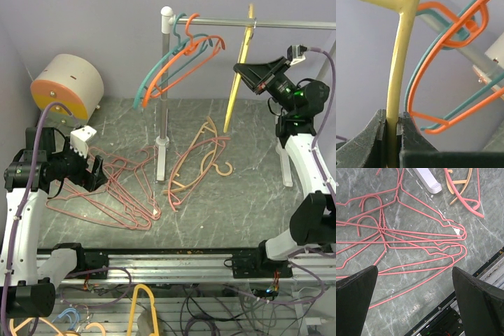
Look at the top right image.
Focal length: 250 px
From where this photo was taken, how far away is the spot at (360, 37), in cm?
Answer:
86.3 cm
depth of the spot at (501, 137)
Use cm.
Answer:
89.2 cm
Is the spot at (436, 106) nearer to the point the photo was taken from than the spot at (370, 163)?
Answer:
nope
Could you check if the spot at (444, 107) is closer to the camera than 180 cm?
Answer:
yep
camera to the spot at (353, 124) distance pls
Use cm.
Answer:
88.1 cm
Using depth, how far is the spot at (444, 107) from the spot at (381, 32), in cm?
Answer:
35.3 cm
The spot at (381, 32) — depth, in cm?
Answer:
87.5 cm
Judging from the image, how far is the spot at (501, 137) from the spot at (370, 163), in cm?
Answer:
88.0 cm
